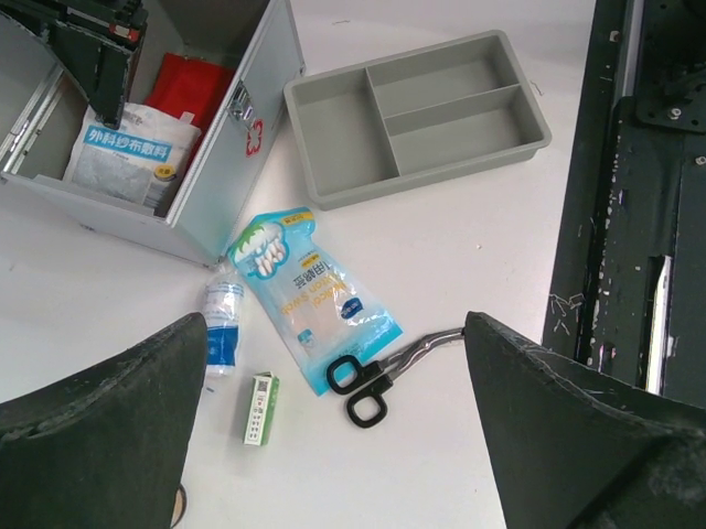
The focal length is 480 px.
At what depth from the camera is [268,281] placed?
441mm

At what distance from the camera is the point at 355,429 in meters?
0.41

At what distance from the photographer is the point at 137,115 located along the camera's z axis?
43.2 cm

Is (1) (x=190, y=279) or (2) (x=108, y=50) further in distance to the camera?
(1) (x=190, y=279)

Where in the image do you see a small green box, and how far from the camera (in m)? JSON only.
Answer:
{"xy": [260, 409], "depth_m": 0.386}

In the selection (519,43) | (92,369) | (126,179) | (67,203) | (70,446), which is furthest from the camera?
(519,43)

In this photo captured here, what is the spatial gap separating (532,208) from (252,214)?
27.6cm

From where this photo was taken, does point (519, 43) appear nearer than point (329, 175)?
No

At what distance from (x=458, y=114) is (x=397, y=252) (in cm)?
16.1

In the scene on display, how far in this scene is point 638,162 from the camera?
46.7 cm

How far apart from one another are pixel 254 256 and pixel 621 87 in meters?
0.42

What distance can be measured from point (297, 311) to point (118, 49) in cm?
25.4

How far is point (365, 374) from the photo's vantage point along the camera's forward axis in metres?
0.42

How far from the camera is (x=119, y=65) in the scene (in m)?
0.36

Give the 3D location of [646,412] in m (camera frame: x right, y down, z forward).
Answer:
(0.044, 0.022, 0.072)

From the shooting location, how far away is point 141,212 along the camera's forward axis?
0.36 m

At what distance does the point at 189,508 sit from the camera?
39.6cm

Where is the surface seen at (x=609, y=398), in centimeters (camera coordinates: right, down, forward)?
(4.3, 2.3, 8.0)
